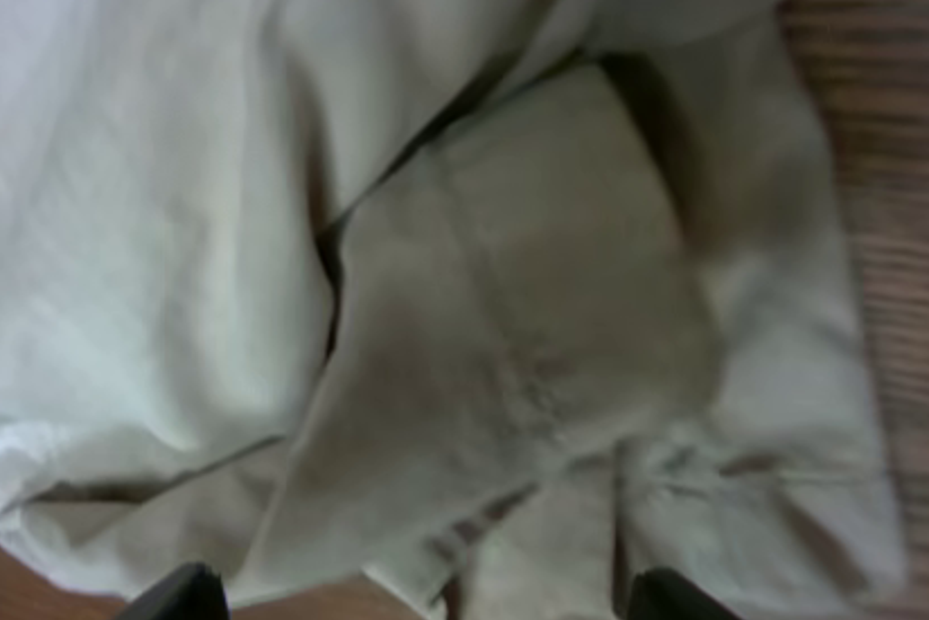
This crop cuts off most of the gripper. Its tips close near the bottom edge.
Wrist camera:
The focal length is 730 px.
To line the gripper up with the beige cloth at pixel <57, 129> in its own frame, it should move 2.9 inches to the left and 1.9 inches up.
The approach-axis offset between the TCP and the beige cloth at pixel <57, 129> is 3.1 inches.
